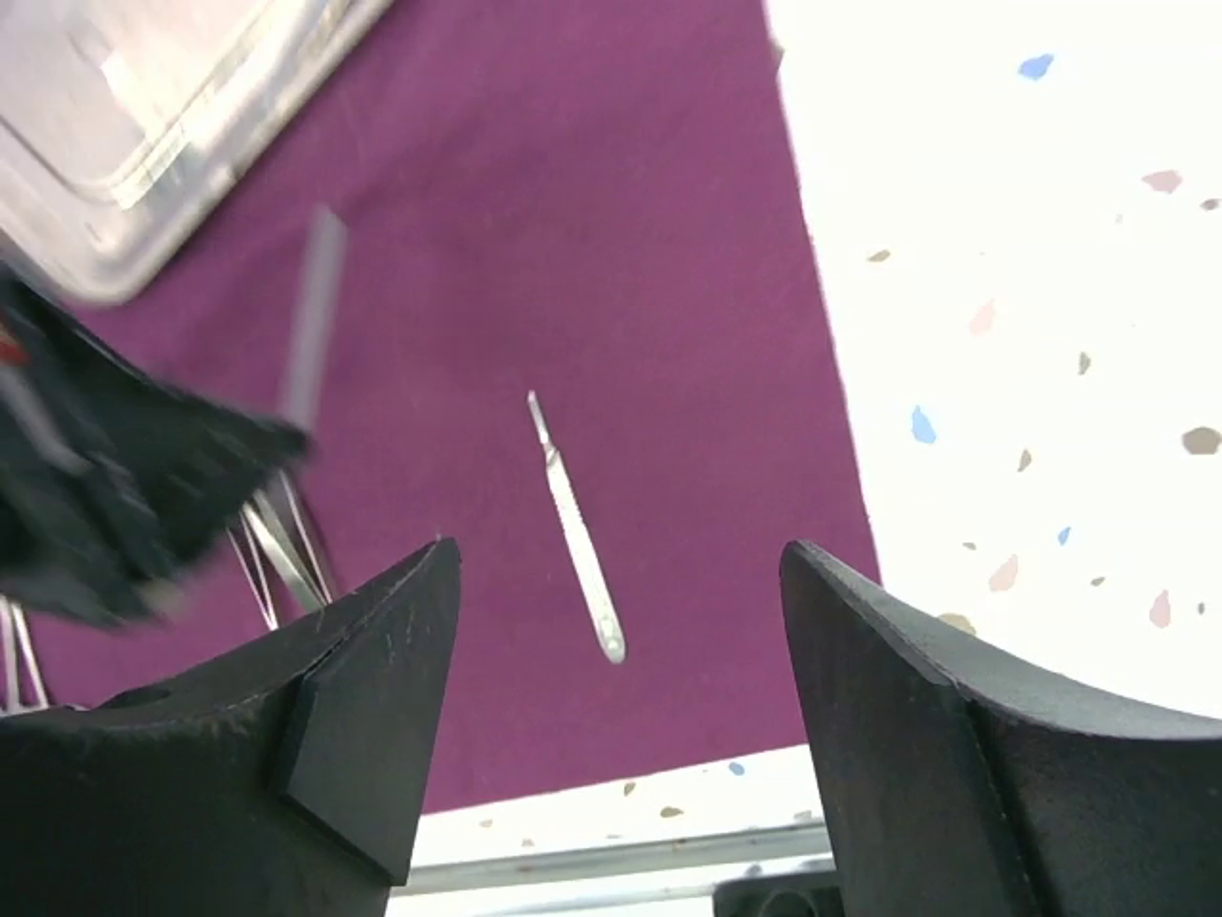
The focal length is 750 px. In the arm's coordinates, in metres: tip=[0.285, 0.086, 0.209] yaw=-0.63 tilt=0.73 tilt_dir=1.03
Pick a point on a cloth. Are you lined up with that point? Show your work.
Cloth: pixel (558, 176)
Spot straight below the gripper: (658, 445)
Error right in the picture: about -0.044 m
Error up in the picture: about 0.119 m
Picture right, in the arm's axes = (cos(yaw), sin(yaw)) = (cos(-0.63), sin(-0.63)) = (0.808, -0.589)
Picture up, in the arm's axes = (-sin(yaw), cos(yaw)) = (0.589, 0.808)
Move = error right * picture right + error up * picture up = -0.044 * (0.808, -0.589) + 0.119 * (0.589, 0.808) = (0.035, 0.122) m
Target = tip + move = (0.285, 0.086) + (0.035, 0.122) = (0.320, 0.208) m
Length of the move = sqrt(0.035^2 + 0.122^2) = 0.127 m
Lined up (within 0.02 m)? 0.127 >= 0.02, so no
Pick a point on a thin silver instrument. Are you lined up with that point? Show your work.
Thin silver instrument: pixel (608, 631)
Spot straight below the gripper: (658, 445)
Error right in the picture: about -0.024 m
Error up in the picture: about -0.091 m
Picture right, in the arm's axes = (cos(yaw), sin(yaw)) = (cos(-0.63), sin(-0.63)) = (0.808, -0.589)
Picture up, in the arm's axes = (-sin(yaw), cos(yaw)) = (0.589, 0.808)
Move = error right * picture right + error up * picture up = -0.024 * (0.808, -0.589) + (-0.091) * (0.589, 0.808) = (-0.073, -0.059) m
Target = tip + move = (0.285, 0.086) + (-0.073, -0.059) = (0.212, 0.027) m
Length of the move = sqrt((-0.073)^2 + (-0.059)^2) = 0.094 m
Lined up (within 0.02 m)? 0.094 >= 0.02, so no
